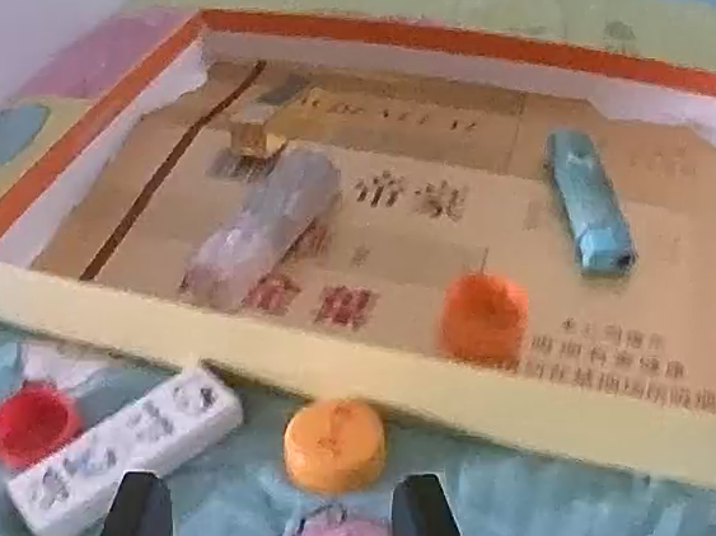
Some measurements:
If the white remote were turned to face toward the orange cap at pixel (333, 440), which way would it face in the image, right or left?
right
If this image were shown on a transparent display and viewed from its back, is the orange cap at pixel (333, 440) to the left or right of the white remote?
left
